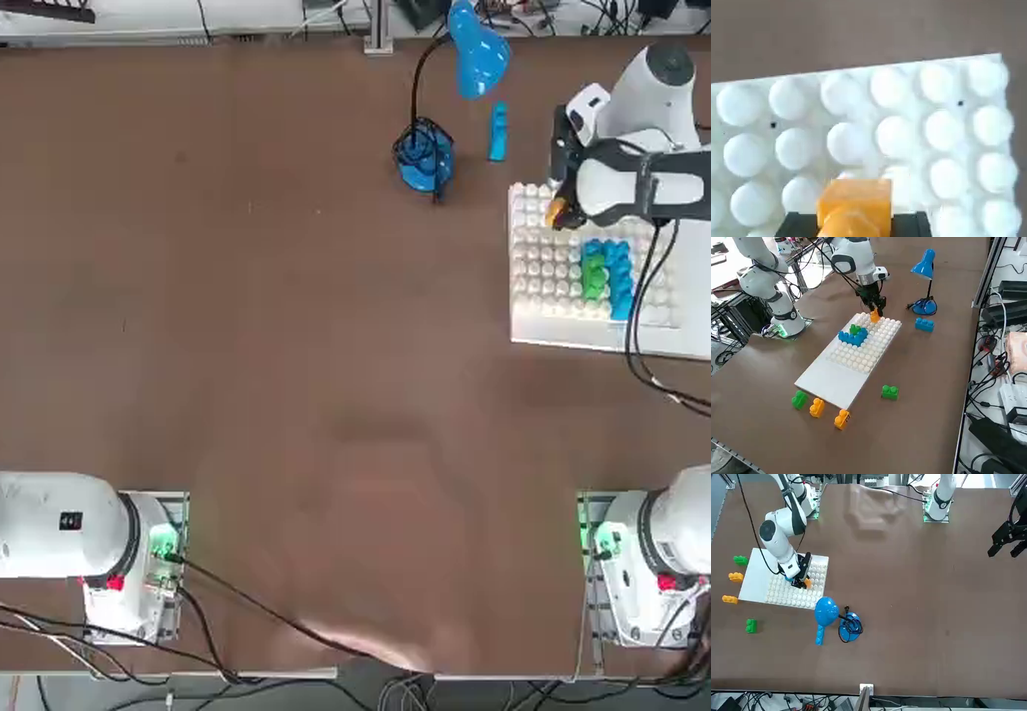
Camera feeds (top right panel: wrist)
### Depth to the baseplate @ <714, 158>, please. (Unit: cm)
23.4 centimeters

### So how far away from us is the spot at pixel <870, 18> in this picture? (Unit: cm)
26.5 centimeters

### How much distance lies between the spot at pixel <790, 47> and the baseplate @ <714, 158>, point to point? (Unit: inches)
3.5 inches

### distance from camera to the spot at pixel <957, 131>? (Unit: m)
0.239 meters

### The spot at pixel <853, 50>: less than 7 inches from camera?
no

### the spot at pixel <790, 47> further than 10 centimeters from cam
yes

